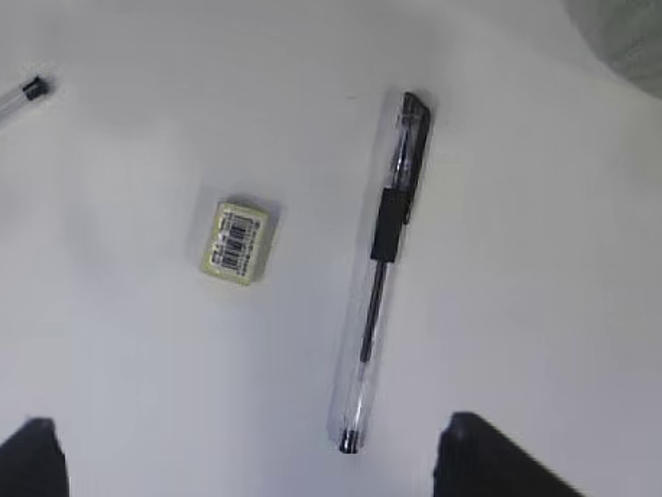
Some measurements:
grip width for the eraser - 0.026 m
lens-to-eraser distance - 0.295 m
